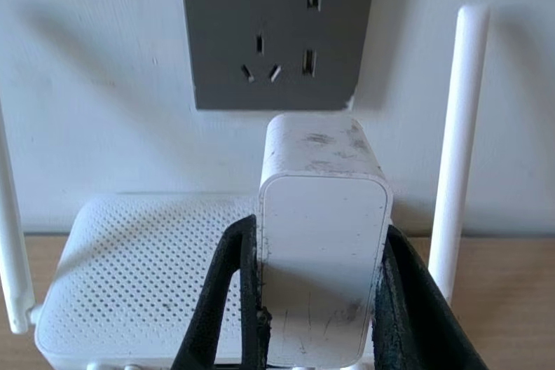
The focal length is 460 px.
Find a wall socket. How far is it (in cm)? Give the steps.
Position in the image: (274, 42)
Edges: (190, 52), (361, 52)
Span in the image = 361 - 190 = 171 px
Actual span ≈ 8.3 cm
Depth = focal length * actual span / span in the image = 460 * 8.3 / 171 = 22.3 cm
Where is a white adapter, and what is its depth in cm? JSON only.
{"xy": [317, 310], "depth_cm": 11.8}
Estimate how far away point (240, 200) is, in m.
0.290
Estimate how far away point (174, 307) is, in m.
0.244
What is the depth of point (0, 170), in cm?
21.4
